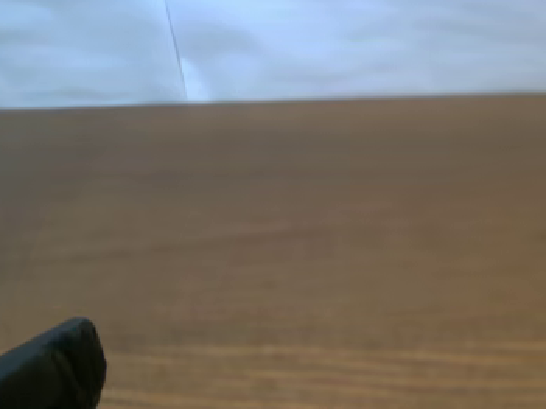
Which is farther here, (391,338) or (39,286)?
(39,286)

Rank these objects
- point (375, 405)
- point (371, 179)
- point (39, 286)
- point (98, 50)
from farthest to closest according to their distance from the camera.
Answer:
point (98, 50), point (371, 179), point (39, 286), point (375, 405)

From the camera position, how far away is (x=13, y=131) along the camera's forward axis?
2.143 feet

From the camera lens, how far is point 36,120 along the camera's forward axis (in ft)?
2.205

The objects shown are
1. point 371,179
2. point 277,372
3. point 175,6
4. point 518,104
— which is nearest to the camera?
point 277,372

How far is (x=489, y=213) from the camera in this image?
0.408 m

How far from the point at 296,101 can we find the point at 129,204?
24.8cm

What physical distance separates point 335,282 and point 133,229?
0.189m

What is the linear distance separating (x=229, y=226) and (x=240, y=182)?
66mm

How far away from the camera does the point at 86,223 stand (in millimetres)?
477

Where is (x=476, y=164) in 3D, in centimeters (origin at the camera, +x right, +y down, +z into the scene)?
(19.8, -3.9, 47.1)

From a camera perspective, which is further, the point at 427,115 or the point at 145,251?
the point at 427,115

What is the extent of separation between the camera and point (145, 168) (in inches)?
21.33

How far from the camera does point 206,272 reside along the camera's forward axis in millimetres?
399

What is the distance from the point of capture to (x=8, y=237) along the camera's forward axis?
0.474 meters

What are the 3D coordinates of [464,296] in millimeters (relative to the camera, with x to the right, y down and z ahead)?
(133, 64, 340)

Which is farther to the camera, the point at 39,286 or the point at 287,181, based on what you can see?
the point at 287,181

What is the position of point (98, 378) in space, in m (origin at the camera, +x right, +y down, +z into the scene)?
(-0.033, 0.034, 0.105)

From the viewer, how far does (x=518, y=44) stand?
0.551 metres

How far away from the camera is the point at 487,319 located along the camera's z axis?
321 mm

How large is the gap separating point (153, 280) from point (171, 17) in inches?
13.59

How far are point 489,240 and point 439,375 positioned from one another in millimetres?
134

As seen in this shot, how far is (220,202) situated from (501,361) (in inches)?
10.85
